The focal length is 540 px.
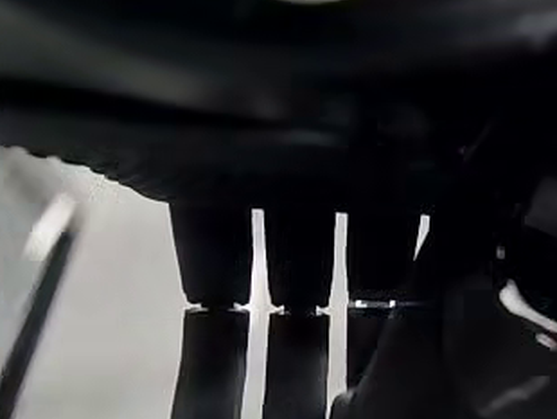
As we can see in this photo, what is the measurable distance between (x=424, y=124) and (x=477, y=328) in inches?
0.85

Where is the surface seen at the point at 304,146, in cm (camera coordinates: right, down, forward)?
(0.3, -0.6, 6.1)

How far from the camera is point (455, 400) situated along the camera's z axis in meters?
0.055

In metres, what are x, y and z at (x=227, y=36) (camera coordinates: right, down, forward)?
(-0.004, -0.015, 0.054)

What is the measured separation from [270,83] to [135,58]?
0.48 inches

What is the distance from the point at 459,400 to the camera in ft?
0.180

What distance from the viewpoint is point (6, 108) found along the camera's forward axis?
66 mm

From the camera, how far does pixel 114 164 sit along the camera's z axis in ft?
0.239

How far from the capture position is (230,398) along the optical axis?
0.150 metres

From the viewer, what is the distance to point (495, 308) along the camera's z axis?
0.167 feet

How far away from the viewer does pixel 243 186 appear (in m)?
0.071

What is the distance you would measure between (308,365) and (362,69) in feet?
0.279

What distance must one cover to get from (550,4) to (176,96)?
0.036m

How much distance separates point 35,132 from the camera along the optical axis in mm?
68

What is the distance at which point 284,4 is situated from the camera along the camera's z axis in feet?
0.172

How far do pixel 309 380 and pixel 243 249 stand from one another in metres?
0.034

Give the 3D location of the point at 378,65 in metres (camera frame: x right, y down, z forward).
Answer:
(0.009, -0.013, 0.053)

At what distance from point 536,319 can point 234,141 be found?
36mm
